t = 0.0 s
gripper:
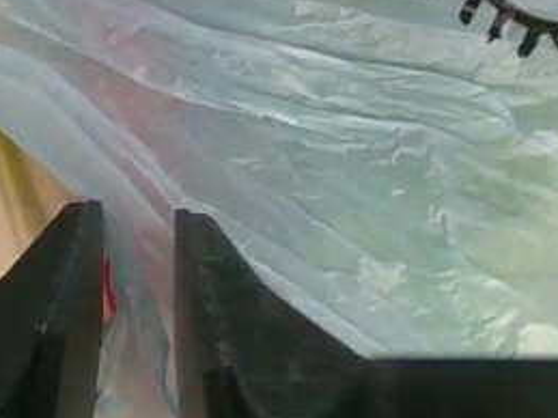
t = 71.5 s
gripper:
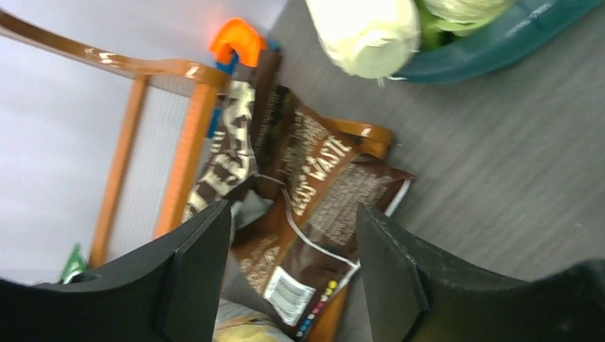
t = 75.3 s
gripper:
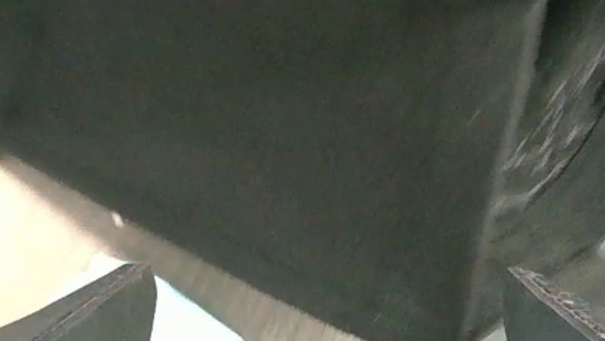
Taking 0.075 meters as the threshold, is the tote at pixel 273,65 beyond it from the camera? Yes.
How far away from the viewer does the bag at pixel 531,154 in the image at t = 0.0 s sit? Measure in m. 0.17
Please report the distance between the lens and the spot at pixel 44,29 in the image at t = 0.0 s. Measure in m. 0.15
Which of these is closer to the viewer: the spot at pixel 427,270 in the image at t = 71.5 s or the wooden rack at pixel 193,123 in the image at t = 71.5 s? spot at pixel 427,270 in the image at t = 71.5 s
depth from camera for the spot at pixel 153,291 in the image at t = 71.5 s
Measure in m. 0.07
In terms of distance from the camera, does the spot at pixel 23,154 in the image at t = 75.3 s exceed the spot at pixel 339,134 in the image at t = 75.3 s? Yes.
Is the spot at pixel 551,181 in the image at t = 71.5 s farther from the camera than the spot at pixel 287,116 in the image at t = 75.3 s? Yes.
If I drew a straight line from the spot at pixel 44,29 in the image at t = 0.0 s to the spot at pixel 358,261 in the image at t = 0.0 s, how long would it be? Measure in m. 0.07
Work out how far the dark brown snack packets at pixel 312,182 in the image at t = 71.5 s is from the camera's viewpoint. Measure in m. 0.28
